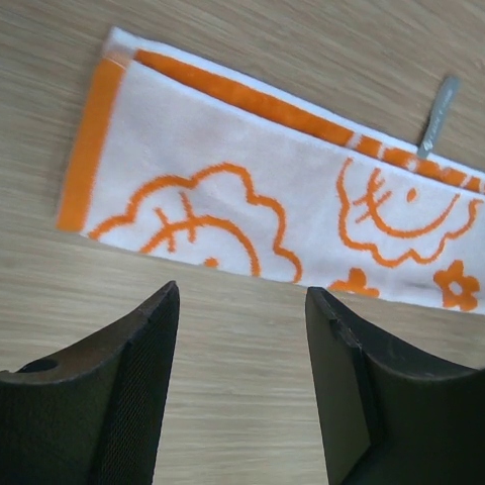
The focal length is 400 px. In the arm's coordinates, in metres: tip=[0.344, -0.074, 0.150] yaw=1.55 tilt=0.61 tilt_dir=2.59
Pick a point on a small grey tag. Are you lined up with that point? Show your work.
Small grey tag: at (439, 106)
Going straight down, the gripper lands at: (179, 204)
Offset right in the image: about 0.207 m
Offset up in the image: about 0.062 m
Image right, in the arm's axes = (cos(yaw), sin(yaw)) = (cos(1.55), sin(1.55)) = (0.021, 1.000)
Image up, in the arm's axes = (-sin(yaw), cos(yaw)) = (-1.000, 0.021)
Move = offset right * image right + offset up * image up = 0.207 * (0.021, 1.000) + 0.062 * (-1.000, 0.021) = (-0.058, 0.208) m
New position = tip + move = (0.344, -0.074) + (-0.058, 0.208) = (0.286, 0.134) m
Distance to move = sqrt((-0.058)^2 + 0.208^2) = 0.216 m
Lined up (within 0.02 m)? 0.216 >= 0.02, so no
